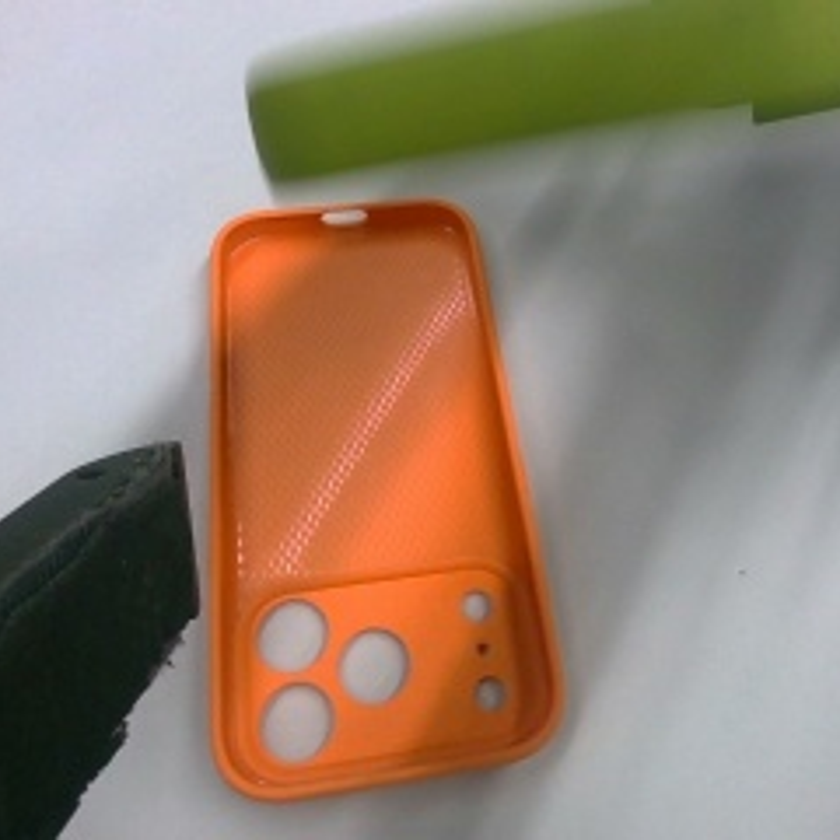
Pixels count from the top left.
### Grasp planning: width of the orange phone case at (369,509), in cm? Digits only.
7.7

### Okay, and how long is the orange phone case at (369,509), in cm? Digits only.
15.5

